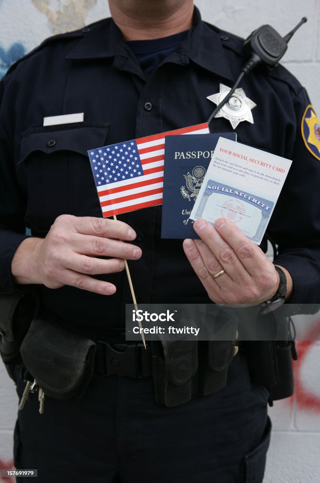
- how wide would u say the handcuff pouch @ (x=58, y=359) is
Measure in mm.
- Best guess: 117 mm.
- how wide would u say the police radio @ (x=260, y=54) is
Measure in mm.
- Best guess: 55 mm.
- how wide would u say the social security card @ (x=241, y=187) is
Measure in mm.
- Best guess: 89 mm.
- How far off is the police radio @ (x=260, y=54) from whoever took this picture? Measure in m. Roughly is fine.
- 0.89 m from the camera.
